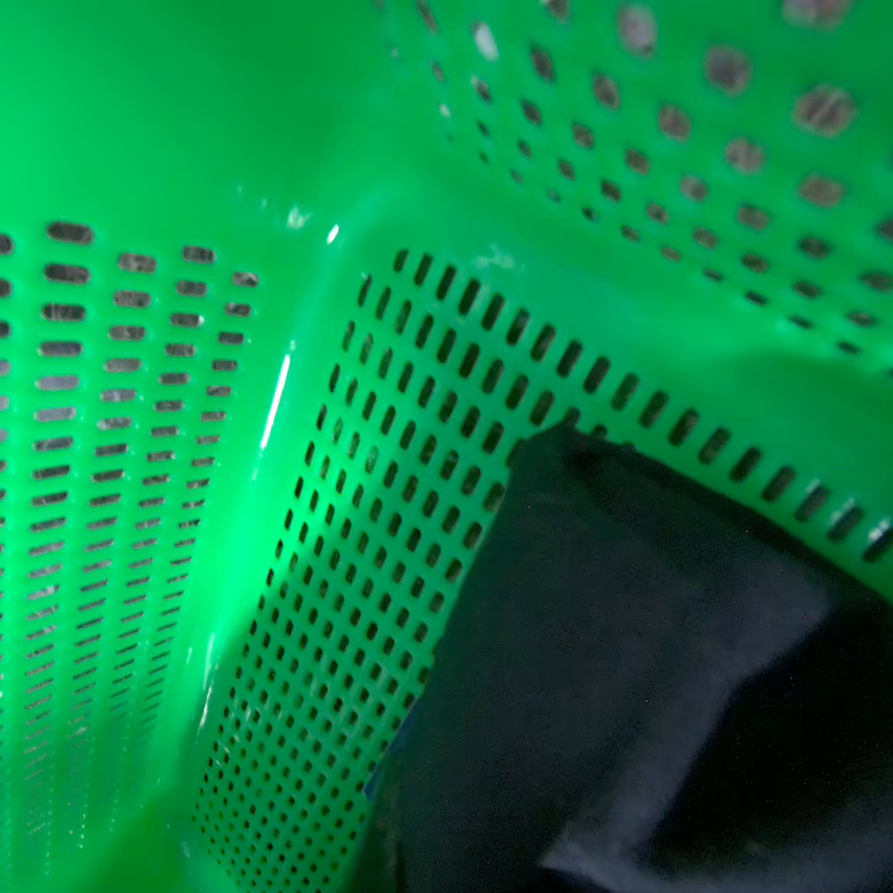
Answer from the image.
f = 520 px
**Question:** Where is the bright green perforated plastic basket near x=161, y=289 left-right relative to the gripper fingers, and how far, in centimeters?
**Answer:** Left: 5.3 centimeters.

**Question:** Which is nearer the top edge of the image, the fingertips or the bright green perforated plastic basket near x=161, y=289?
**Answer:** The bright green perforated plastic basket near x=161, y=289.

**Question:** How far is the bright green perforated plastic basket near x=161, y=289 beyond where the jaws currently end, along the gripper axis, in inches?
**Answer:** About 1.6 inches.

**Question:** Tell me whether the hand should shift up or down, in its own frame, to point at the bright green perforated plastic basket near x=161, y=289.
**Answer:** Up.

